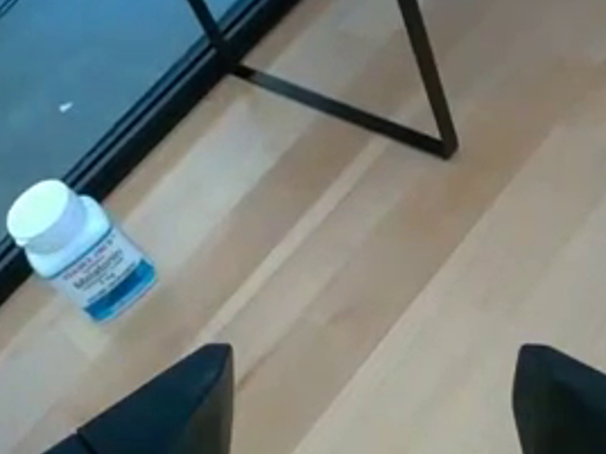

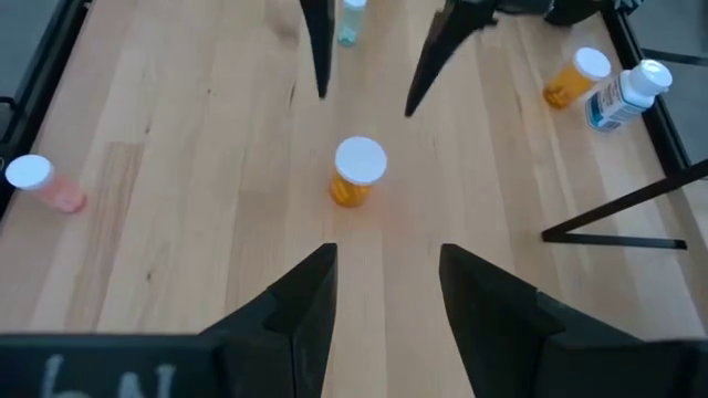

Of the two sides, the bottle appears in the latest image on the right.
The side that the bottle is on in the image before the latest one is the left.
